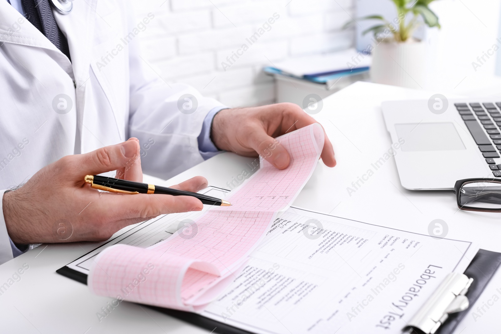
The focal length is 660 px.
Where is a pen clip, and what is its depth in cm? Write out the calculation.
Pixel: (105, 188)
Endpoints: (84, 180), (138, 193)
Span in pixels = √((138 - 84)² + (193 - 180)²) = 56 px
Real span ≈ 5.3 cm
Depth = focal length × real span / span in pixels = 660 × 5.3 / 56 = 62.5 cm
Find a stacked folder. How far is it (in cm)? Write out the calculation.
Pixel: (323, 66)
Endpoints: (265, 71), (370, 62)
Span in pixels = √((370 - 265)² + (71 - 62)²) = 105 px
Real span ≈ 25.9 cm
Depth = focal length × real span / span in pixels = 660 × 25.9 / 105 = 162.8 cm
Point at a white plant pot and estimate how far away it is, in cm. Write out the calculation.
Pixel: (400, 63)
Endpoints: (372, 62), (425, 65)
Span in pixels = √((425 - 372)² + (65 - 62)²) = 53 px
Real span ≈ 12.0 cm
Depth = focal length × real span / span in pixels = 660 × 12.0 / 53 = 149.4 cm
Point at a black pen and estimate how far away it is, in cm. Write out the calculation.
Pixel: (146, 189)
Endpoints: (84, 179), (230, 203)
Span in pixels = √((230 - 84)² + (203 - 179)²) = 148 px
Real span ≈ 14.5 cm
Depth = focal length × real span / span in pixels = 660 × 14.5 / 148 = 64.7 cm
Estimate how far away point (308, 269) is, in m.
0.581
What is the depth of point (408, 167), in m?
0.730
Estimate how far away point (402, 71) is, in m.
1.492
